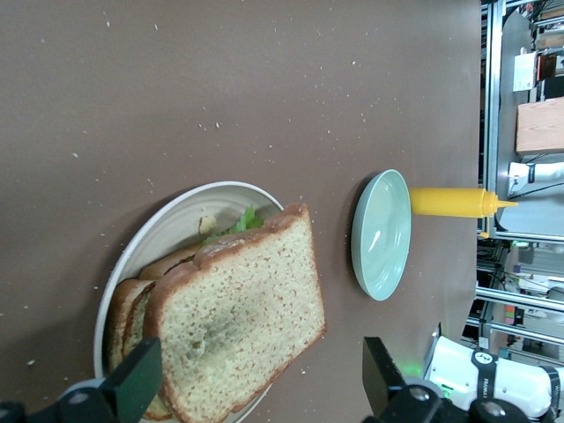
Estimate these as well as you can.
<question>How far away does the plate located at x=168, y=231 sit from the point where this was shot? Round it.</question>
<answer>Roughly 24 cm</answer>
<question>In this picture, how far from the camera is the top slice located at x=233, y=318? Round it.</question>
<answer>Roughly 22 cm</answer>
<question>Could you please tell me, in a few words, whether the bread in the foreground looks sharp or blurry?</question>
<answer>Fairly sharp</answer>
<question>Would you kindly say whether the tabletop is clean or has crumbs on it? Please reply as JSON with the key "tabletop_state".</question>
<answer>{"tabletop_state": "has crumbs"}</answer>
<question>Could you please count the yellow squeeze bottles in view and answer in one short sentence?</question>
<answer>There is one yellow squeeze bottle.</answer>
